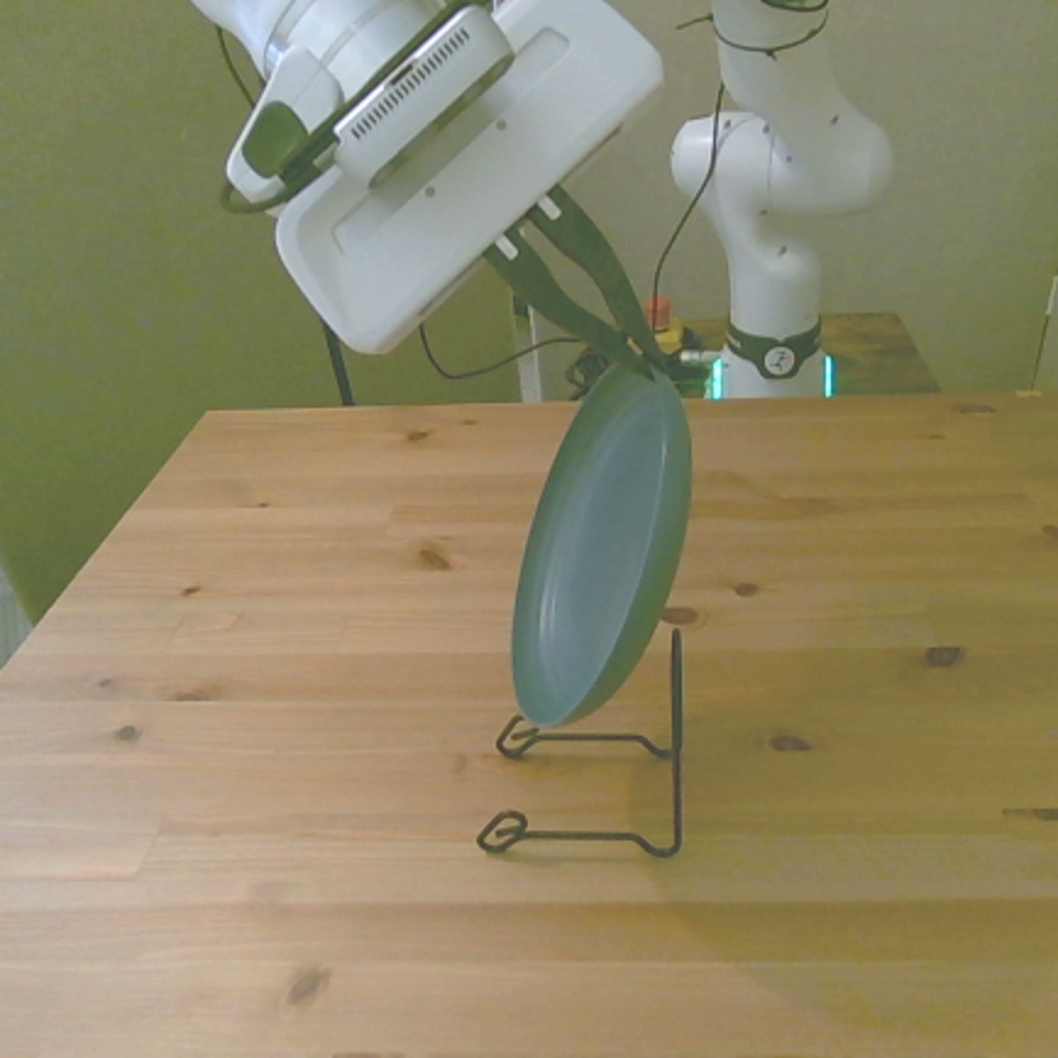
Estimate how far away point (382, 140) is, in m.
0.432
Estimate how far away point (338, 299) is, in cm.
44.4
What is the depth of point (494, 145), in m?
0.440
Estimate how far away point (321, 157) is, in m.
0.428
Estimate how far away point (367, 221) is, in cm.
44.4
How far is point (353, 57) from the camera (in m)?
0.410
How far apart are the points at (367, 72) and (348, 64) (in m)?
0.009
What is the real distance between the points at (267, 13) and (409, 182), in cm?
8.9
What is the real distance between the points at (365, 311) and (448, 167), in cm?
7.7
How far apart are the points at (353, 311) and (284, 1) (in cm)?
13.3
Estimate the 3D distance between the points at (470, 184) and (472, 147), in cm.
1.7
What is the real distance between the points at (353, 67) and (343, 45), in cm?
0.9
